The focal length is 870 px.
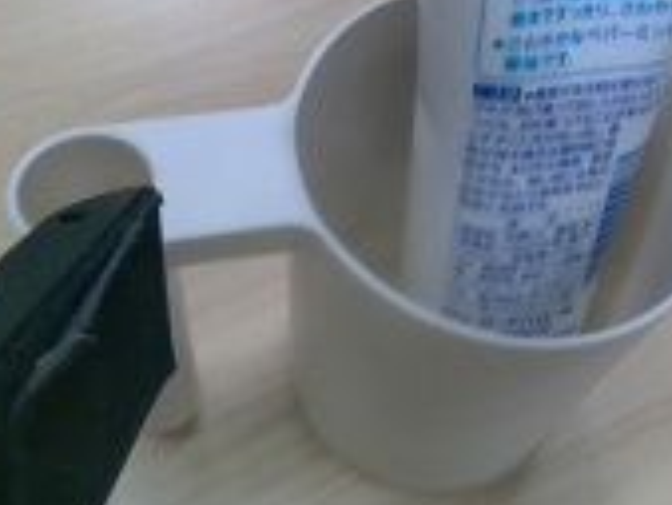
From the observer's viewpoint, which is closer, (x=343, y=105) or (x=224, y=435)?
(x=343, y=105)

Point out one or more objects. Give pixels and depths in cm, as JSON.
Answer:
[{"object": "white cup", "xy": [447, 399], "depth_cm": 15.2}, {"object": "white toothpaste tube", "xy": [566, 1], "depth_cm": 12.3}]

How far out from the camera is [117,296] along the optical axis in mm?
87

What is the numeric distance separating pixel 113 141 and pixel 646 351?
0.522 ft

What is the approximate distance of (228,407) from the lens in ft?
0.71

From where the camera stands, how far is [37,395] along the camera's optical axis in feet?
0.23

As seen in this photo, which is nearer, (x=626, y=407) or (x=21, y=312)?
(x=21, y=312)

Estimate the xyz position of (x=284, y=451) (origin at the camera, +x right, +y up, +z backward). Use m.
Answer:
(-0.012, -0.047, -0.213)

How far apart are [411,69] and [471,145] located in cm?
3.4

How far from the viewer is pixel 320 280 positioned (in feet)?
0.46

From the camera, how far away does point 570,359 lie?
0.428ft

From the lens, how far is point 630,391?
0.23 metres

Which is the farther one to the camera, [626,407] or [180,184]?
[626,407]

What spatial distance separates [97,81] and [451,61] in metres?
0.16

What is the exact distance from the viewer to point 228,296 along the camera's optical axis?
0.23 m

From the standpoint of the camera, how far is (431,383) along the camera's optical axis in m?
0.15

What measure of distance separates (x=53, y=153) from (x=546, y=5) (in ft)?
0.26

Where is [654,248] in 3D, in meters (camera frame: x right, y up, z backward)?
(0.062, 0.001, -0.163)
